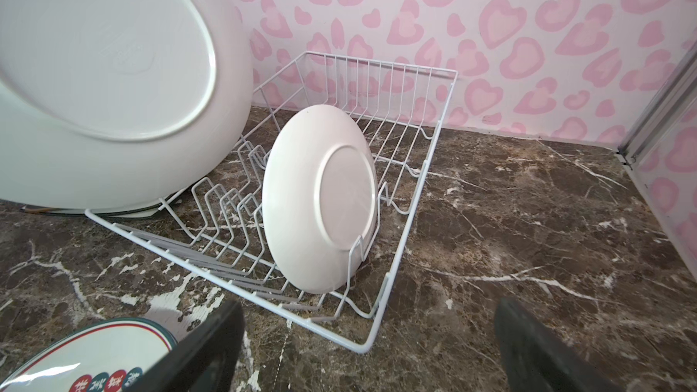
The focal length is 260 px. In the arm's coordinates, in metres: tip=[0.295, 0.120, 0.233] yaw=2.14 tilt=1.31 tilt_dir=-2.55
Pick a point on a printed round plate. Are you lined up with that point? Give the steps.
Printed round plate: pixel (92, 358)
Going straight down, the gripper lands: below the picture
Offset right in the picture ≈ -0.292 m
Offset up in the picture ≈ 0.039 m
Picture right, in the arm's axes = (cos(yaw), sin(yaw)) = (cos(2.14), sin(2.14)) = (-0.539, 0.842)
Picture up, in the arm's axes = (-sin(yaw), cos(yaw)) = (-0.842, -0.539)
Move = offset right × picture right + offset up × picture up = -0.292 × (-0.539, 0.842) + 0.039 × (-0.842, -0.539) = (0.125, -0.267) m
Goal = tip + move = (0.295, 0.120) + (0.125, -0.267) = (0.420, -0.147) m
Distance to move = √(0.125² + (-0.267)²) = 0.295 m
Lined up (within 0.02 m)? 0.295 ≥ 0.02, so no
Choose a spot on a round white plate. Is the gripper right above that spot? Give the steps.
Round white plate: pixel (100, 66)
Going straight down, the gripper lands: below the picture
Offset right in the picture ≈ -0.149 m
Offset up in the picture ≈ 0.109 m
Picture right, in the arm's axes = (cos(yaw), sin(yaw)) = (cos(2.14), sin(2.14)) = (-0.539, 0.842)
Picture up, in the arm's axes = (-sin(yaw), cos(yaw)) = (-0.842, -0.539)
Move = offset right × picture right + offset up × picture up = -0.149 × (-0.539, 0.842) + 0.109 × (-0.842, -0.539) = (-0.011, -0.184) m
Goal = tip + move = (0.295, 0.120) + (-0.011, -0.184) = (0.284, -0.064) m
Distance to move = √((-0.011)² + (-0.184)²) = 0.184 m
Lined up (within 0.02 m)? 0.184 ≥ 0.02, so no
